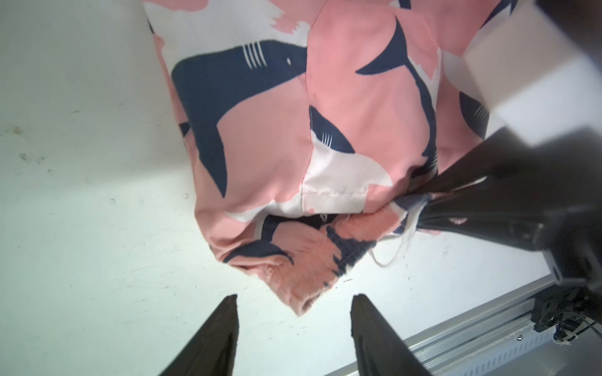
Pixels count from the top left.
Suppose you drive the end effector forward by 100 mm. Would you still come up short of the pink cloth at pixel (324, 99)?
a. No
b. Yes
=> a. No
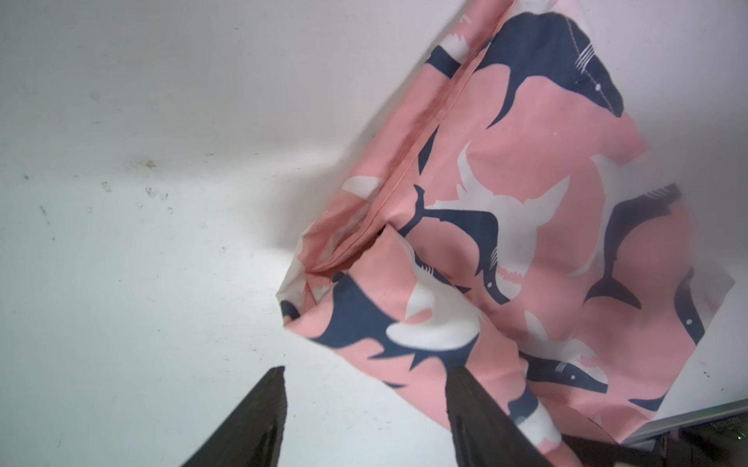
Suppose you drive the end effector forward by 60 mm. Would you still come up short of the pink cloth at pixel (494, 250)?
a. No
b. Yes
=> b. Yes
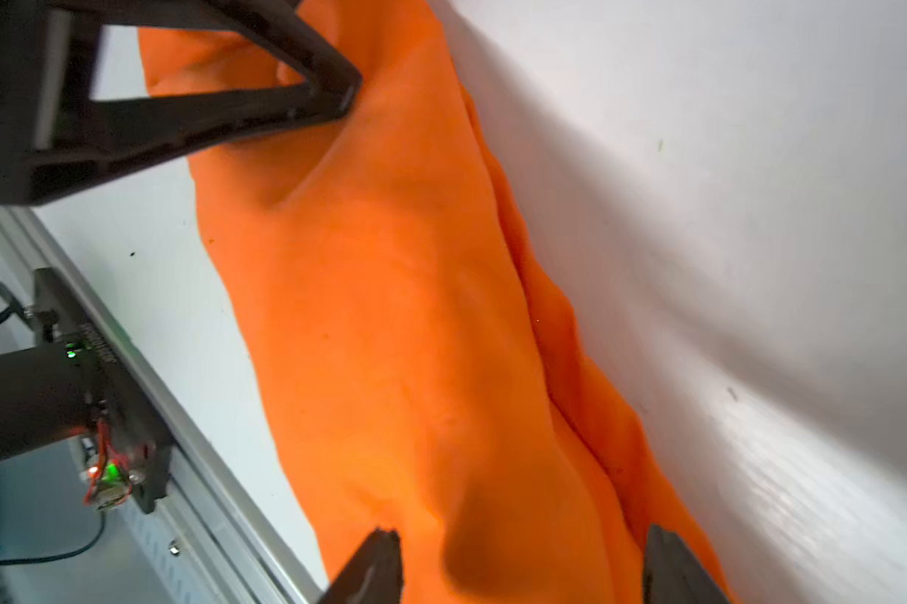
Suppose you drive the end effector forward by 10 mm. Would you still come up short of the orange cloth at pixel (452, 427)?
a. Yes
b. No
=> a. Yes
